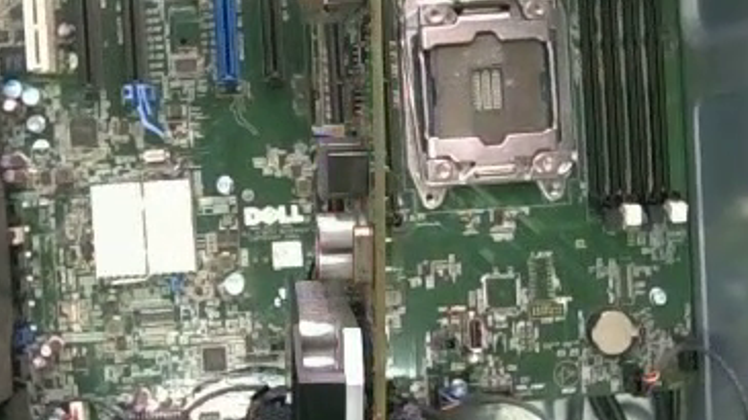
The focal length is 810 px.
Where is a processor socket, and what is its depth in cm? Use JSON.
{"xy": [484, 60], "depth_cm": 36.4}
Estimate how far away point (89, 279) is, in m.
0.363
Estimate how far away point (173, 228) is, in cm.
35.7
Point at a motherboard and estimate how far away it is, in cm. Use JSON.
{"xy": [187, 126], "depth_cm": 36.3}
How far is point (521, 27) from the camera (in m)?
0.362
